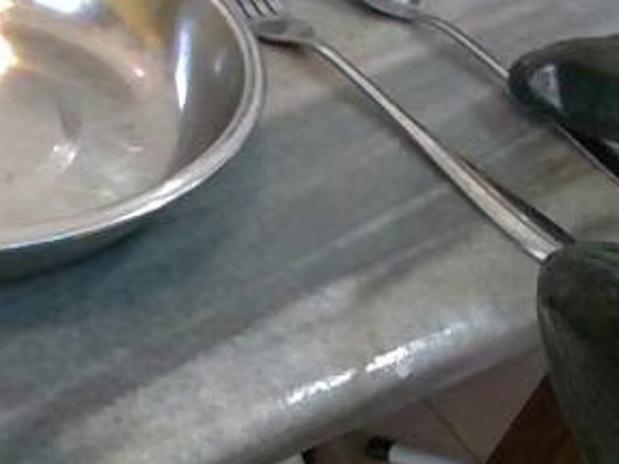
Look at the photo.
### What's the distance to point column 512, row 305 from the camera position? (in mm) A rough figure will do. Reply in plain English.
231 mm or so.

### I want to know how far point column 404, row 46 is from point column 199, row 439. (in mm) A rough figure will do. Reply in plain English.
Roughly 195 mm.

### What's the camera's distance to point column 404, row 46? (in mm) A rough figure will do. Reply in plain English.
Maybe 325 mm.

